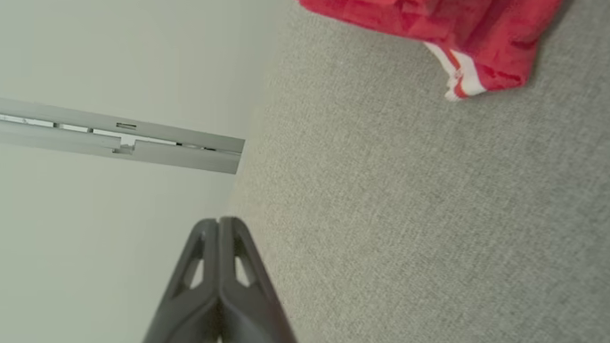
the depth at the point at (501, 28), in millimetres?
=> 175
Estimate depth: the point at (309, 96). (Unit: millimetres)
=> 337
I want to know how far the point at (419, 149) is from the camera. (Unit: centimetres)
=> 22.3
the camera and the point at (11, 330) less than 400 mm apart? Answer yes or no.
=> no
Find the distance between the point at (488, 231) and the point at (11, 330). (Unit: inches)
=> 39.9
